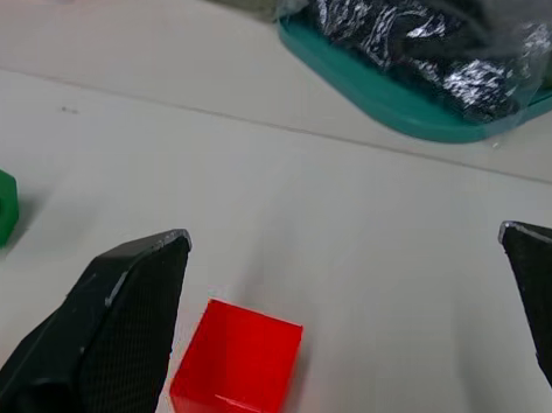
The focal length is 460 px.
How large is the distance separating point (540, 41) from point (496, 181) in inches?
4.45

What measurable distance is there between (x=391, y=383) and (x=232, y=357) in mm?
58

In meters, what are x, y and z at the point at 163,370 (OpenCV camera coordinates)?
(-0.021, 0.032, 0.089)

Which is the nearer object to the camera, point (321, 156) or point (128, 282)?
point (128, 282)

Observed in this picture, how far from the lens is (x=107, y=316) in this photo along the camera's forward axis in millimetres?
65

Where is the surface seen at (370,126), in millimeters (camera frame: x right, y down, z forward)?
(54, -46, 260)

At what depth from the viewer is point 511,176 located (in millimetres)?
235

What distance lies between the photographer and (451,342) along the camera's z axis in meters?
0.156

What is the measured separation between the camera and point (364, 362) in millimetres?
153

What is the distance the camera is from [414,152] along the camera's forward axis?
9.64 inches

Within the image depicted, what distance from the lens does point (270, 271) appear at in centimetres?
17.8

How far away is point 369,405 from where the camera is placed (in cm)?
14.3

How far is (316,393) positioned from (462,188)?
0.436 feet

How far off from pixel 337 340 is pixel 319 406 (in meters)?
0.024

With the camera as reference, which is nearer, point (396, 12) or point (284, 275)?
point (284, 275)

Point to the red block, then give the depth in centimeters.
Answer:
[237,389], 11.7 centimeters

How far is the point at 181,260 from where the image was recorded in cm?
10.0

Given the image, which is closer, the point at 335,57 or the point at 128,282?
the point at 128,282
